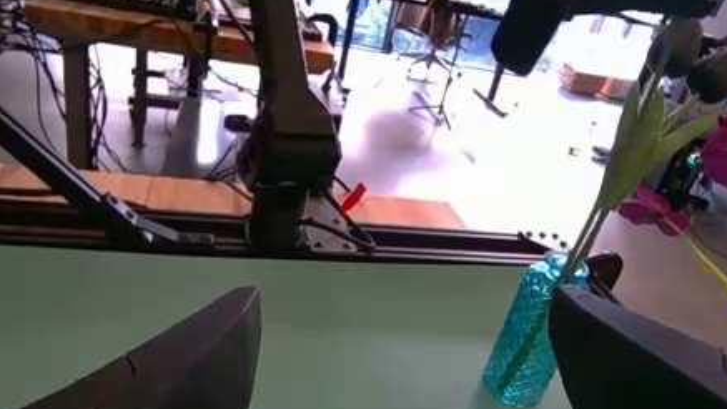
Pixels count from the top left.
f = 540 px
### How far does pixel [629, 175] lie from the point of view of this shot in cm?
39.2 cm.

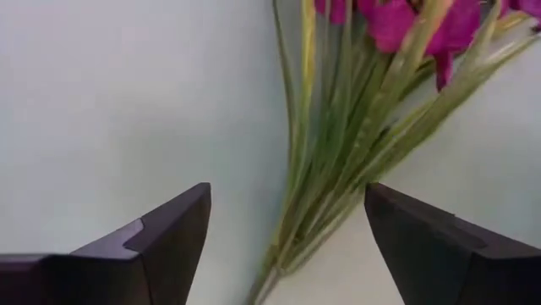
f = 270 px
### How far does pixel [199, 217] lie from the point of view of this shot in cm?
8.9 cm.

